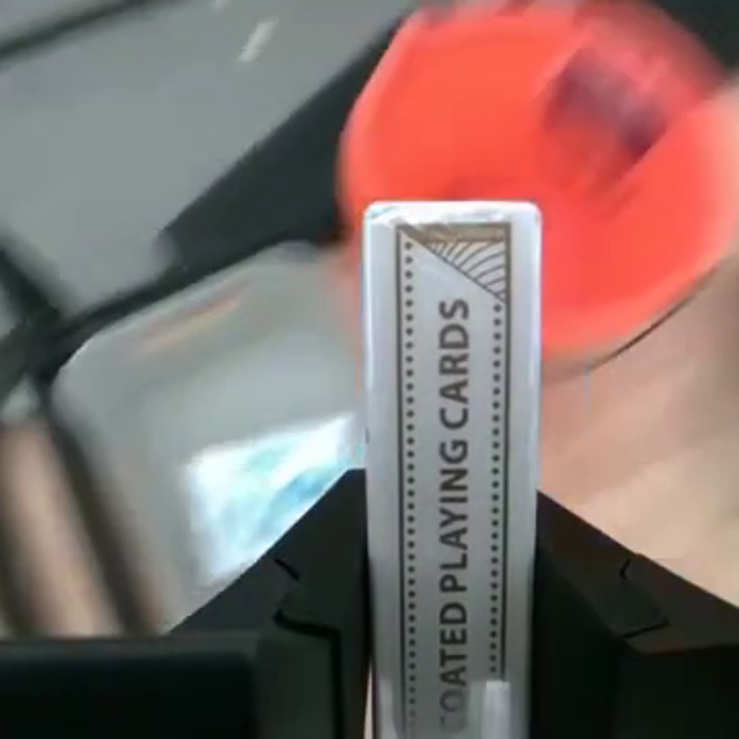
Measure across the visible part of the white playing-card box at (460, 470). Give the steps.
Physical span ≈ 1.9 cm
Edge pixels: (366, 470), (536, 470)
Span in the image = 536 - 366 = 170 px
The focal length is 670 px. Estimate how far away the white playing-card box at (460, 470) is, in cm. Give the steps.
Depth = focal length × physical span / span in the image = 670 × 1.9 / 170 = 7.5 cm
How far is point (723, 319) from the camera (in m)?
0.416
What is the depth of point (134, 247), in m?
1.364
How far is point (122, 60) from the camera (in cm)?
150.1
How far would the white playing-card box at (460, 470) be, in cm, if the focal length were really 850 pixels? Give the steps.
Depth = focal length × physical span / span in the image = 850 × 1.9 / 170 = 9.5 cm
